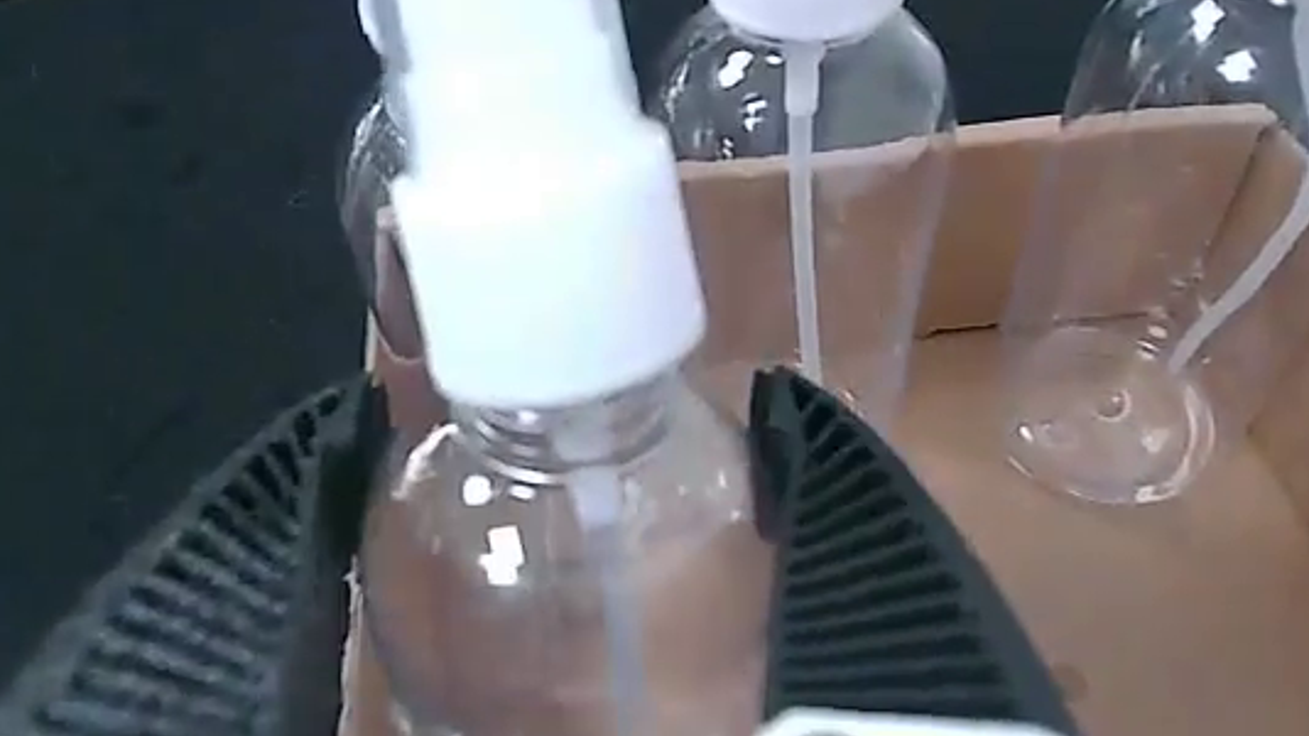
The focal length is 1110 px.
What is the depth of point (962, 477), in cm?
20.8
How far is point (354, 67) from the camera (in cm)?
30.6
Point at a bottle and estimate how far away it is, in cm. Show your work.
Position in the image: (807, 67)
Edges: (665, 55), (940, 55)
Span in pixels = 940 − 665 = 275 px
True span ≈ 3.5 cm
Distance from the camera = focal length × true span / span in pixels = 1110 × 3.5 / 275 = 14.1 cm
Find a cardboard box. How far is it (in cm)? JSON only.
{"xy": [1182, 619], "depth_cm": 18.6}
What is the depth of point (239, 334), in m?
0.251
